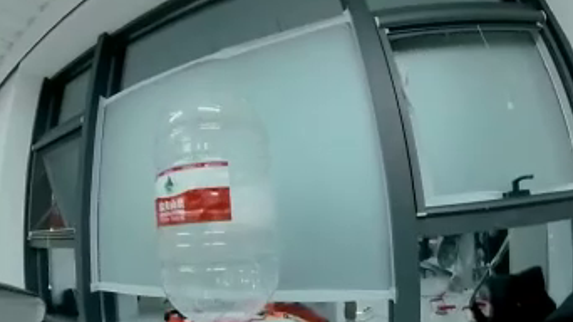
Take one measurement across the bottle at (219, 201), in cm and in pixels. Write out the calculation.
Real size ≈ 20.7 cm
Endpoints: (157, 207), (272, 197)
Apparent size = √((272 − 157)² + (207 − 197)²) = 115 px
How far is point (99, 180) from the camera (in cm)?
143.8
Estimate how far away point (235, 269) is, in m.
0.404
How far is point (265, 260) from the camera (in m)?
0.434
